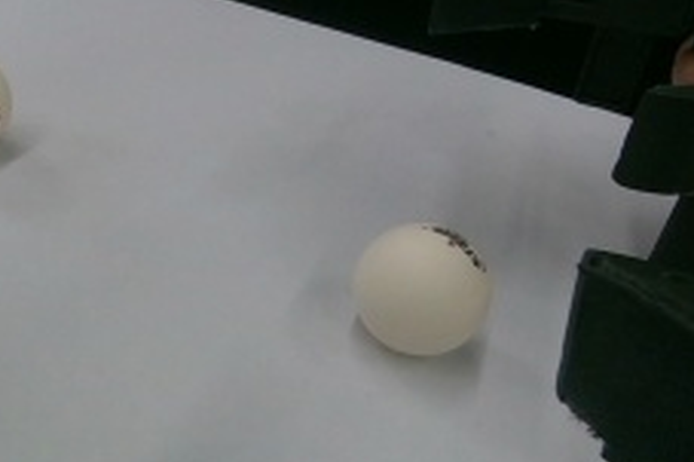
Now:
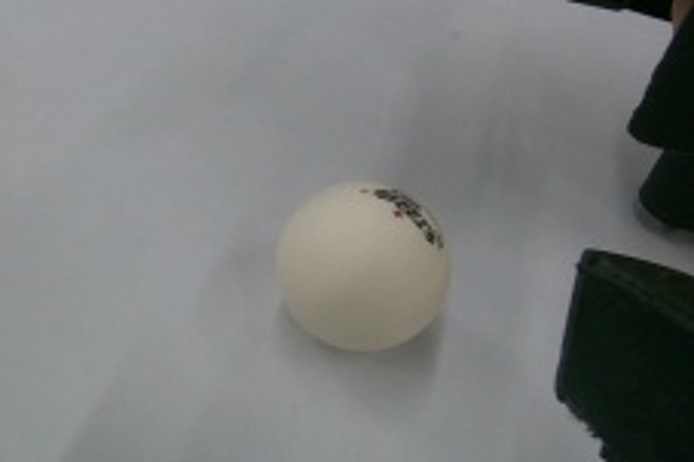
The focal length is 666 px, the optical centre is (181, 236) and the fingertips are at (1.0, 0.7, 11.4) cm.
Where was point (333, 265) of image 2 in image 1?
[400, 280]
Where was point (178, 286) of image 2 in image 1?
[270, 305]
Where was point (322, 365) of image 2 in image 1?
[387, 370]
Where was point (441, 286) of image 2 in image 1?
[485, 302]
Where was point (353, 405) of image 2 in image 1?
[412, 398]
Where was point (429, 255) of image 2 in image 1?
[475, 277]
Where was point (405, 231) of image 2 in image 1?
[456, 256]
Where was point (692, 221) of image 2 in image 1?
out of view
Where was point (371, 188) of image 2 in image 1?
[430, 226]
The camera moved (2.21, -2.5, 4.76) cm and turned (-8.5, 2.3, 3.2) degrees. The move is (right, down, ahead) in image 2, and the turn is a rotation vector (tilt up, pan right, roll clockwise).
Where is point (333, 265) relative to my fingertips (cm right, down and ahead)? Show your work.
Same point in image 1: (400, 280)
Lens distortion: small
Without the rotation = (400, 280) rotated by (8.5, -2.3, -3.2) degrees = (371, 170)
Shift in y = 170 - 265 = -95 px
Pixels from centre = 170 - 236 = -66 px
Depth = (focal length · move down - pixels from centre · move ahead) / shift = (666 · (-2.5) - (-66) · 4.76) / (-95) = (-1665 - (-314.16)) / (-95) = -1350.84 / (-95) = 14.2 cm
Right of the camera = (x - centre x) · depth / focal length = (333 - 181) · 14.2 / 666 = 3.2 cm
Down from the camera = (y - centre y) · depth / focal length = (265 - 236) · 14.2 / 666 = 0.6 cm
From the fingertips = (right, down, depth) - fingertips = (3.2, 0.6, 14.2) - (1.0, 0.7, 11.4) = (2.2, -0.1, 2.8) cm
Would the fingertips close on that exact spot? no
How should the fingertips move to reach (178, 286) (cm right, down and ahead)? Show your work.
Same point in image 1: (270, 305)
Lens distortion: small
Without the rotation = (270, 305) rotated by (8.5, -2.3, -3.2) degrees = (244, 202)
Shift in y = 202 - 286 = -84 px
Pixels from centre = 202 - 236 = -34 px
Depth = (focal length · move down - pixels from centre · move ahead) / shift = (666 · (-2.5) - (-34) · 4.76) / (-84) = (-1665 - (-161.84)) / (-84) = -1503.16 / (-84) = 17.9 cm
Right of the camera = (x - centre x) · depth / focal length = (178 - 181) · 17.9 / 666 = -0.1 cm
Down from the camera = (y - centre y) · depth / focal length = (286 - 236) · 17.9 / 666 = 1.3 cm
From the fingertips = (right, down, depth) - fingertips = (-0.1, 1.3, 17.9) - (1.0, 0.7, 11.4) = (-1.1, 0.6, 6.5) cm
Would the fingertips close on that exact spot? no
